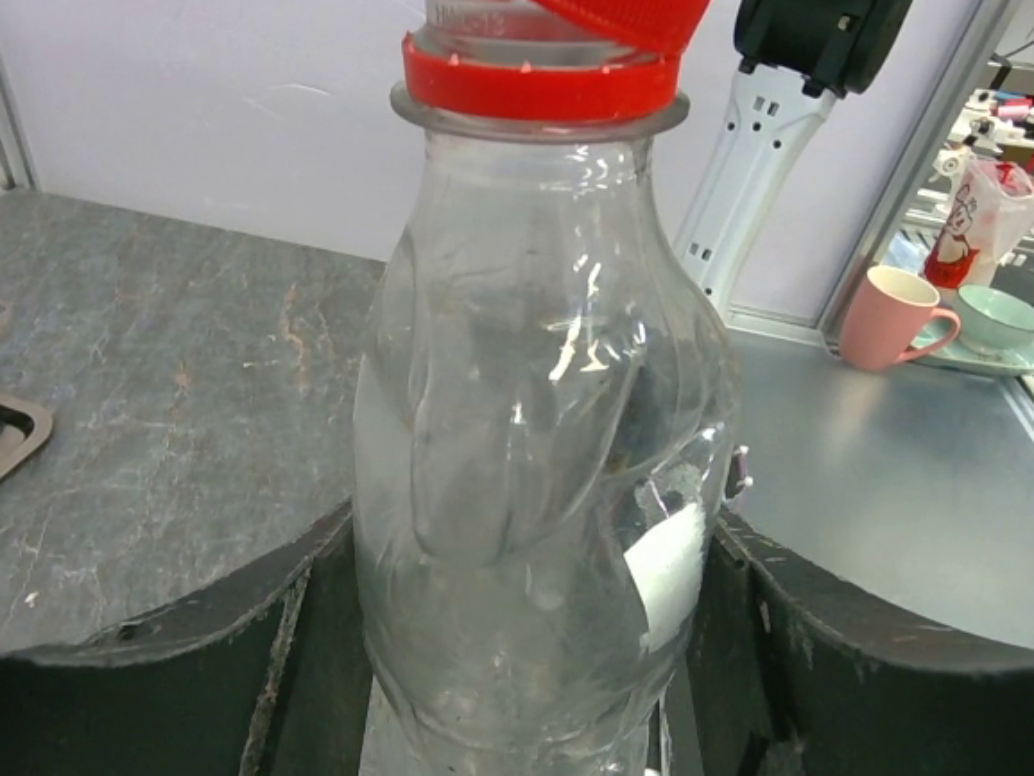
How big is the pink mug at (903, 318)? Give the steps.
Actual size ≈ 11.2 cm
Opposite edges: (878, 370), (923, 280)
Apparent size = √((923 − 878)² + (370 − 280)²) = 101 px
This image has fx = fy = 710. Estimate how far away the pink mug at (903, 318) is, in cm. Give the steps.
Distance = focal length × actual size / apparent size = 710 × 11.2 / 101 = 78.7 cm
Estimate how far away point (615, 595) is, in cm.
9.2
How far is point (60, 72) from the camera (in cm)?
77.7
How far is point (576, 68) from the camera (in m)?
0.066
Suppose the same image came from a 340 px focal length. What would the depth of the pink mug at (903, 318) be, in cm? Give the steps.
Distance = focal length × actual size / apparent size = 340 × 11.2 / 101 = 37.7 cm
